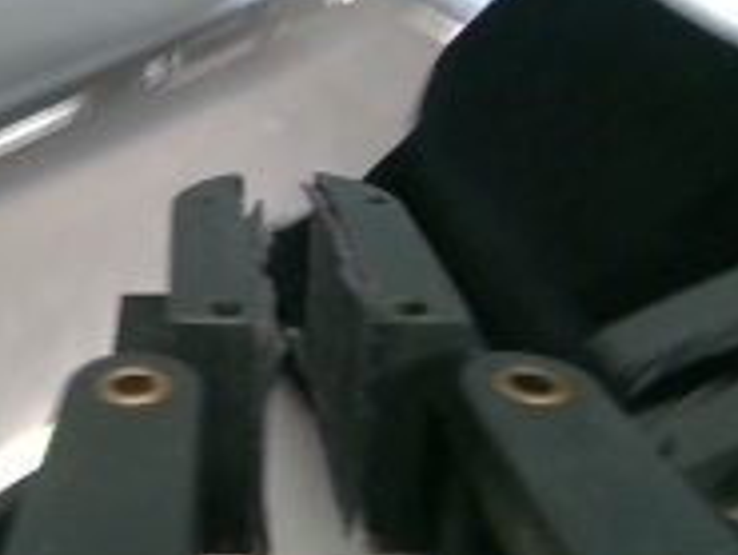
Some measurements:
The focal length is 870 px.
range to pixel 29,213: 164 mm
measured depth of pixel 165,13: 193 mm
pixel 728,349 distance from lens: 122 mm
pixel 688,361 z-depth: 125 mm
